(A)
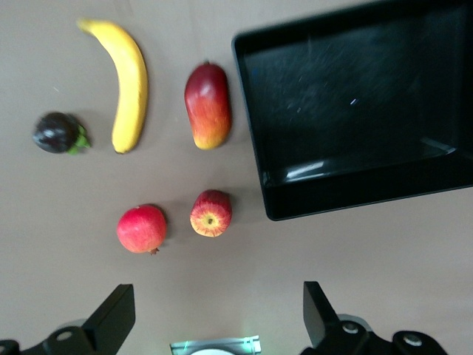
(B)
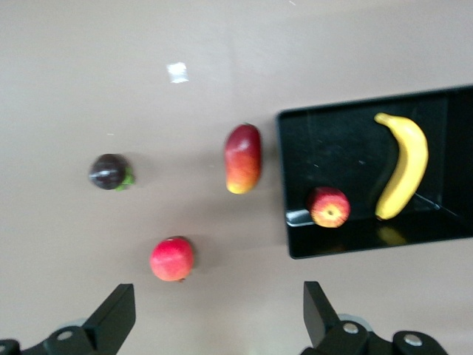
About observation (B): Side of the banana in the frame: right.
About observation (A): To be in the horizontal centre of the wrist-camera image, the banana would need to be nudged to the right.
